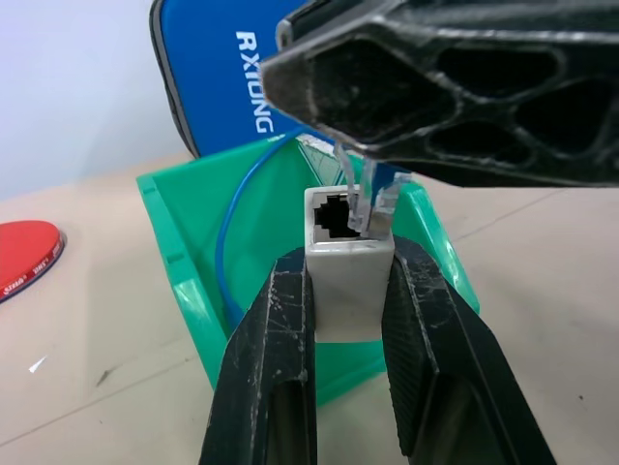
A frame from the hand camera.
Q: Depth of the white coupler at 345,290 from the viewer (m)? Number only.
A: 0.081
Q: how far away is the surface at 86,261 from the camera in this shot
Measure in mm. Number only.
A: 322
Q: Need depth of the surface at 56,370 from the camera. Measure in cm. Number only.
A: 21.1
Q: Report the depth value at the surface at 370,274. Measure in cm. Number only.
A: 7.8
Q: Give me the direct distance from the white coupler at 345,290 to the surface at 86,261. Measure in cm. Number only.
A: 31.1
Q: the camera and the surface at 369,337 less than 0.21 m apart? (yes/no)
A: Yes
